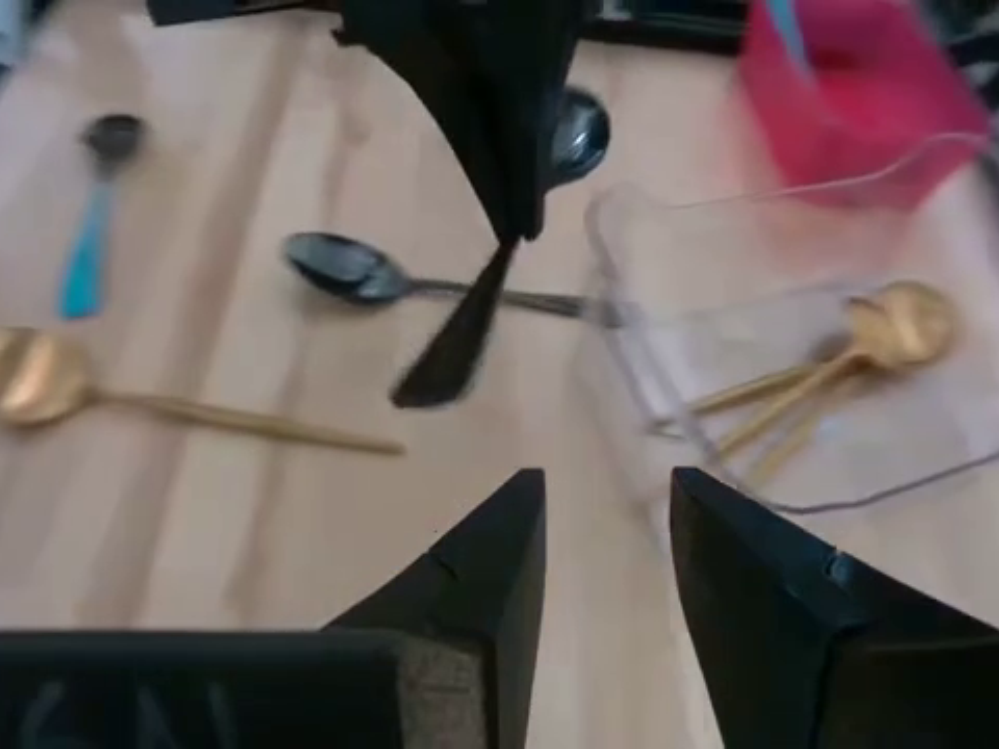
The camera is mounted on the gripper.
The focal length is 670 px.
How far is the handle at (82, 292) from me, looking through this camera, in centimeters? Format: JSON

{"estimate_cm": 35.7}

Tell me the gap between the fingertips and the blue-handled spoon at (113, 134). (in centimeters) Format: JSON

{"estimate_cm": 44.4}

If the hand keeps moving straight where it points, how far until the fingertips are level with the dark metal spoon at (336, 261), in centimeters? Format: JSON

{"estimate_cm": 27.0}

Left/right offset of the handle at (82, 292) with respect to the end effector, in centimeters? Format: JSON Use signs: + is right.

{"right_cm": -25.6}

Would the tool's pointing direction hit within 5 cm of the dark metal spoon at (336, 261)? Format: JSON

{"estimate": false}

